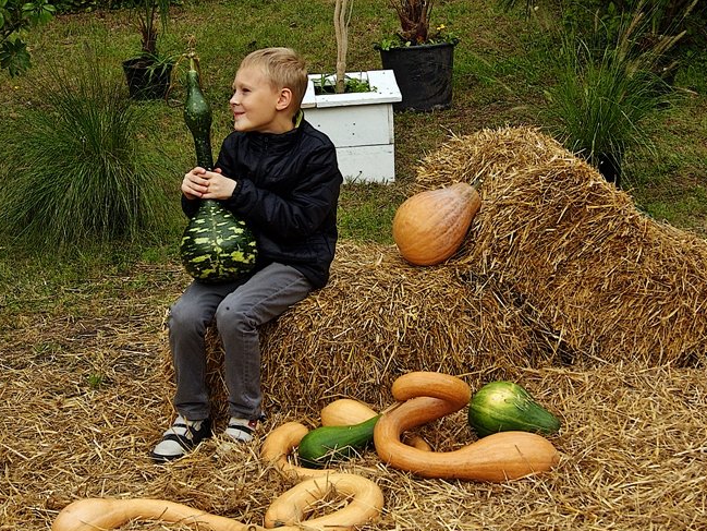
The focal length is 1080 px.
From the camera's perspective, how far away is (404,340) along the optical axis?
170 inches

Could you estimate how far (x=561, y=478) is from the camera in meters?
3.66

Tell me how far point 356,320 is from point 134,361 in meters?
1.29

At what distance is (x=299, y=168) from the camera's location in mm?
4223

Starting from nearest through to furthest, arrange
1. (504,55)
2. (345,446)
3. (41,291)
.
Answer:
1. (345,446)
2. (41,291)
3. (504,55)

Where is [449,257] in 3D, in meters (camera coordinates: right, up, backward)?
(0.42, 0.03, -4.67)

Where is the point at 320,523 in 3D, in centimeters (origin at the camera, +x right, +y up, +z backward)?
(-10, -81, -338)

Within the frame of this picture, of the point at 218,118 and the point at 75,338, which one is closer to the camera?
the point at 75,338

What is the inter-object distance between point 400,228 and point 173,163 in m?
3.04

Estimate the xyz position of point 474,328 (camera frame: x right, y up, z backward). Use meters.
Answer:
(0.50, -0.26, -4.47)

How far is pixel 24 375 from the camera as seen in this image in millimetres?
4911

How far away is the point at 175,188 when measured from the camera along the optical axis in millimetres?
6982

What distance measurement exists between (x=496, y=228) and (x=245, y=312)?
3.92ft

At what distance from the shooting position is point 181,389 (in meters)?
4.17

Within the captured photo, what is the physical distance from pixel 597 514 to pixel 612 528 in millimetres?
107

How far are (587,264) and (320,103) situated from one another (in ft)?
9.89

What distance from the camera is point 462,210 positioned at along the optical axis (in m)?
4.64

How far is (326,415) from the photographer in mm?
4116

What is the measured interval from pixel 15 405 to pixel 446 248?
6.41ft

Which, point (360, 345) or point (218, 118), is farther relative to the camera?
point (218, 118)

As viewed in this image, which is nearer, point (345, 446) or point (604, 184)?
point (345, 446)

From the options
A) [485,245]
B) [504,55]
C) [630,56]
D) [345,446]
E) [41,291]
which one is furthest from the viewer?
[504,55]

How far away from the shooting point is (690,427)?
13.0ft
